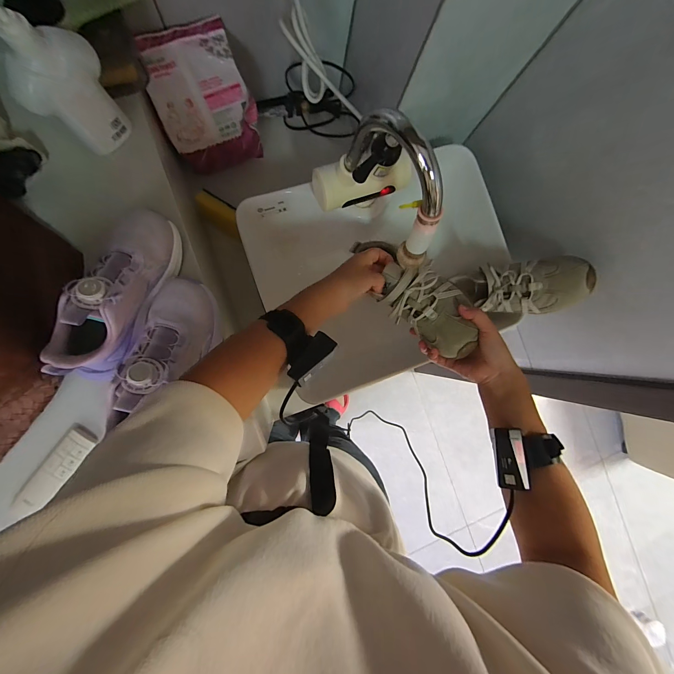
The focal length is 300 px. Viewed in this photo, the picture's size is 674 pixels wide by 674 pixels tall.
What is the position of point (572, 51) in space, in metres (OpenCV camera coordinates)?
(0.353, -0.428, 0.455)

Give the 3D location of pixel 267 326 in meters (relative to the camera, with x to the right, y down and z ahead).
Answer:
(-0.082, -0.012, 0.360)

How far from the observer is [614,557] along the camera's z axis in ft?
5.345

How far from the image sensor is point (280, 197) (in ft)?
1.818

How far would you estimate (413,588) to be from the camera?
24.3 centimetres

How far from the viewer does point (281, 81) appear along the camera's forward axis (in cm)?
60.3

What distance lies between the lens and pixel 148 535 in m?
0.176

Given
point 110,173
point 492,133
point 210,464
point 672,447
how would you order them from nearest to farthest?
point 210,464
point 110,173
point 492,133
point 672,447

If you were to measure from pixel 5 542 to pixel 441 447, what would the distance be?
153.3cm

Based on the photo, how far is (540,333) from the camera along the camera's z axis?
2.149ft

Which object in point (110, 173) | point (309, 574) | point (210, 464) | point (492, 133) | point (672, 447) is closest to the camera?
point (309, 574)

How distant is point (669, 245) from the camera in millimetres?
407

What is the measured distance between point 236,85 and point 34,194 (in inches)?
14.20

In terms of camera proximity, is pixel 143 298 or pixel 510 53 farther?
pixel 510 53

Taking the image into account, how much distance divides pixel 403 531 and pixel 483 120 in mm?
1492

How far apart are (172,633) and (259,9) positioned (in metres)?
0.744

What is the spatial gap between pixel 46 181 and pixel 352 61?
0.571 meters

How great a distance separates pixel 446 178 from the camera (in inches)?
24.99

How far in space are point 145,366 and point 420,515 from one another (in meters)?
1.390

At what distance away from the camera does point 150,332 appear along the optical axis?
373 mm

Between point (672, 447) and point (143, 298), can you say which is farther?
point (672, 447)

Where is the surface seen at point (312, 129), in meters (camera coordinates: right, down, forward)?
(-0.056, -0.470, 0.688)
